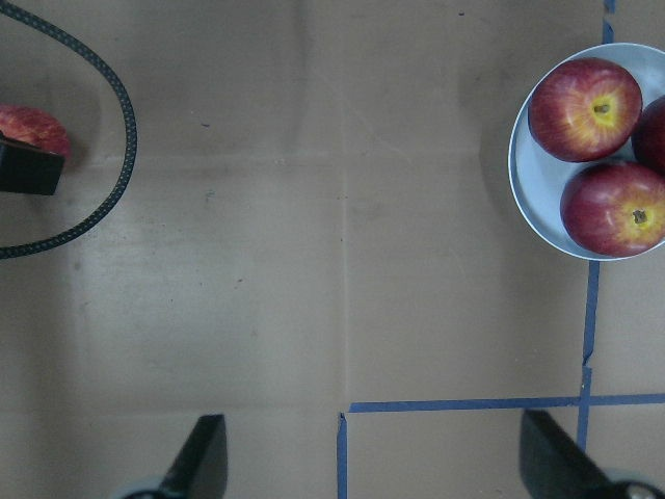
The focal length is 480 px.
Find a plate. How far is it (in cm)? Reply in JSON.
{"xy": [538, 177], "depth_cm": 42.3}
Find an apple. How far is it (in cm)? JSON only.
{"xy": [585, 106], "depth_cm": 35.4}
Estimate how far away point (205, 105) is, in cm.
41.7
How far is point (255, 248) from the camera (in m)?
0.439
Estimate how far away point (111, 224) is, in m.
0.433
